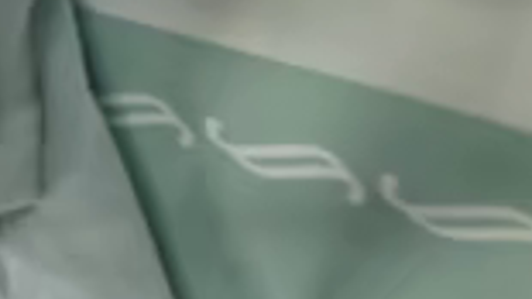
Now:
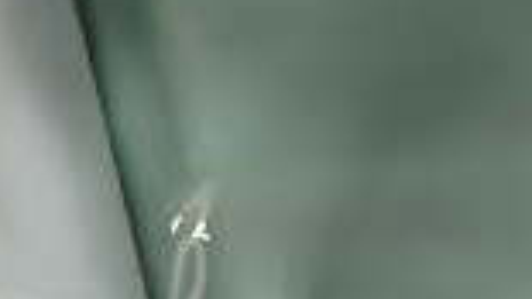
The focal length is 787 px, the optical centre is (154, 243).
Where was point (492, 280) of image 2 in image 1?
out of view
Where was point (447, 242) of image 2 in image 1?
out of view
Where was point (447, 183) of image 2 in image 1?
out of view
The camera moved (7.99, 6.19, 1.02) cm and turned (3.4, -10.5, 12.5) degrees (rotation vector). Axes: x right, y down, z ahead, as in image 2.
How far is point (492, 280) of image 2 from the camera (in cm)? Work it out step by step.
Same point in image 1: out of view, so can't triangulate
Depth: about 14.1 cm
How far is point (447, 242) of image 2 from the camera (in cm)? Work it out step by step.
Same point in image 1: out of view, so can't triangulate
Depth: about 14.1 cm
